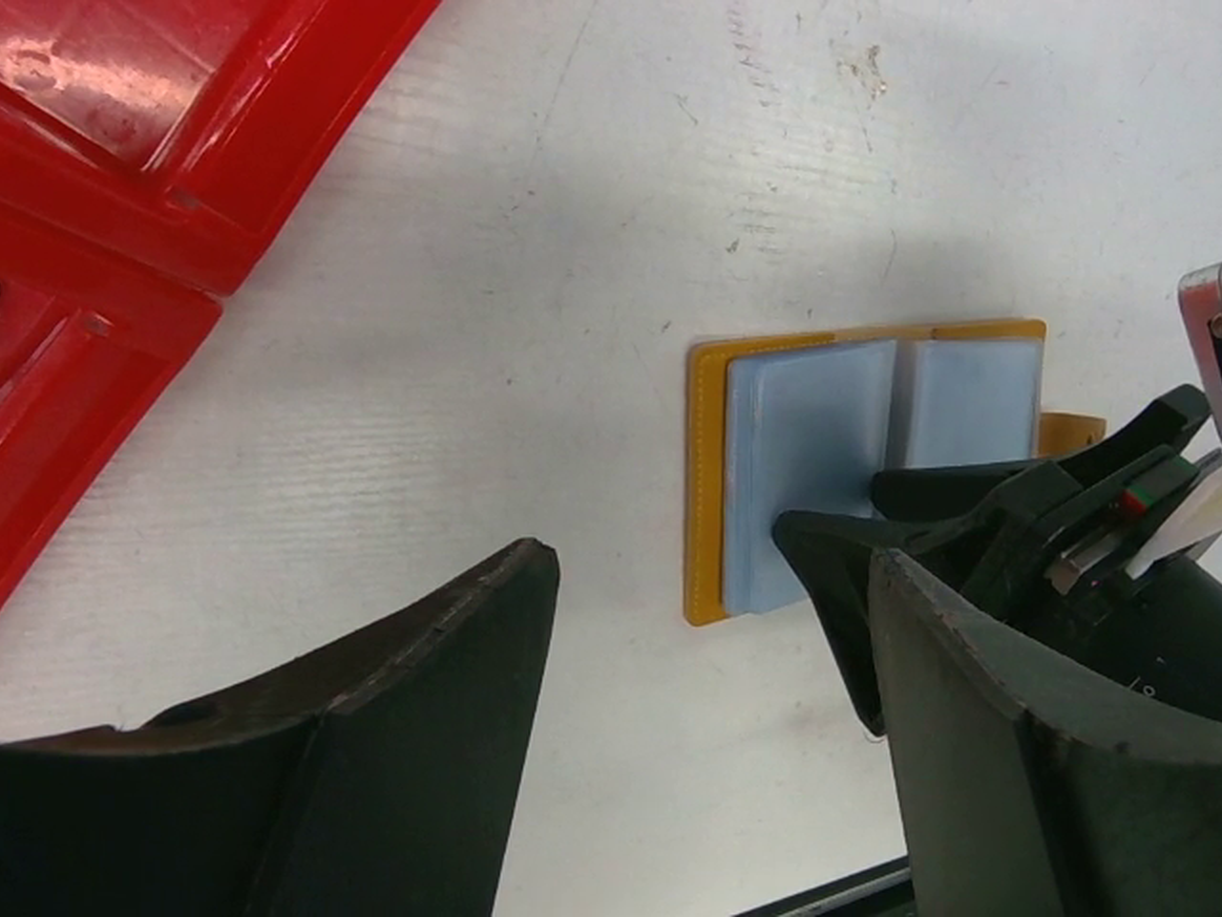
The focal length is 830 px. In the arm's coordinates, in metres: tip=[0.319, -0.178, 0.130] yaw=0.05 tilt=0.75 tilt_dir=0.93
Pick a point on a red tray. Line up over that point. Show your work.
Red tray: pixel (142, 119)
Where the gripper would land: (518, 411)
Gap right in the picture: about -0.079 m
Gap up in the picture: about 0.079 m
Picture right, in the arm's axes = (cos(yaw), sin(yaw)) = (cos(0.05), sin(0.05)) = (0.999, 0.050)
Picture up, in the arm's axes = (-sin(yaw), cos(yaw)) = (-0.050, 0.999)
Move = gap right * picture right + gap up * picture up = -0.079 * (0.999, 0.050) + 0.079 * (-0.050, 0.999) = (-0.083, 0.075) m
Target = tip + move = (0.319, -0.178) + (-0.083, 0.075) = (0.236, -0.103) m
Distance to move = sqrt((-0.083)^2 + 0.075^2) = 0.112 m
Lined up before the move (within 0.02 m)? 0.112 >= 0.02, so no
